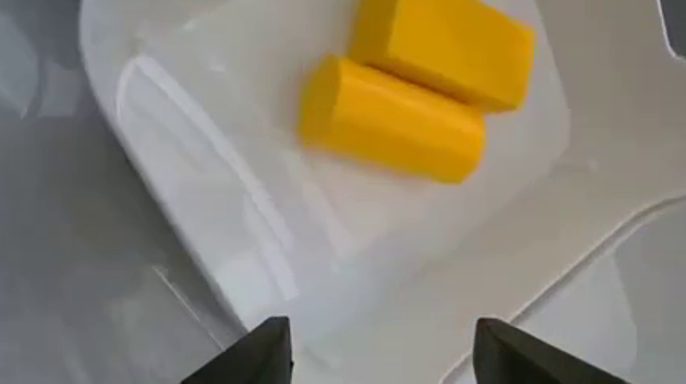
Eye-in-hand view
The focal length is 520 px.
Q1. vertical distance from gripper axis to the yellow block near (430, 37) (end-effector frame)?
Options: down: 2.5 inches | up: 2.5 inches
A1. up: 2.5 inches

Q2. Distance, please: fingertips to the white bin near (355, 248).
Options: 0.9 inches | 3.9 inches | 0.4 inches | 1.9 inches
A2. 3.9 inches

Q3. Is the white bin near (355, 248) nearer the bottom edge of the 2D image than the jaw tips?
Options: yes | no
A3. no

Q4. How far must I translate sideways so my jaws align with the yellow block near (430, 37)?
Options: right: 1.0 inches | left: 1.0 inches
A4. right: 1.0 inches

